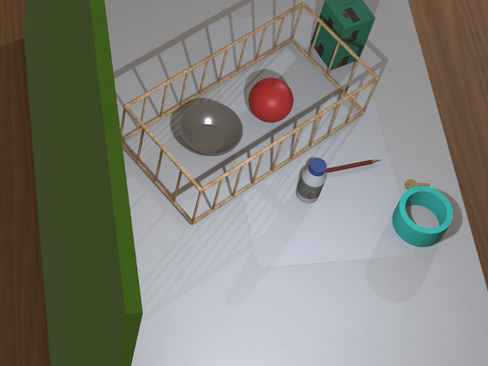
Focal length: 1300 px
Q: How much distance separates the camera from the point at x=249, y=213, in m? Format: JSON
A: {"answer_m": 2.28}
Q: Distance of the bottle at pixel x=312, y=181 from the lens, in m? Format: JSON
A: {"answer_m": 2.25}
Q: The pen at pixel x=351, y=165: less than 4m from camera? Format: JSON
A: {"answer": true}
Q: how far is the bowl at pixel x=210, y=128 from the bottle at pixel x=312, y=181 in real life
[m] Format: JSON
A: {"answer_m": 0.23}
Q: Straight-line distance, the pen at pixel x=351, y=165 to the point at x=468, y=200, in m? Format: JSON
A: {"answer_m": 0.92}
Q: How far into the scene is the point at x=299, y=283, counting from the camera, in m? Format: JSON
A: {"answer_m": 2.22}
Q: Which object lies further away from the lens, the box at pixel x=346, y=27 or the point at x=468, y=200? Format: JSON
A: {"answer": "point at x=468, y=200"}
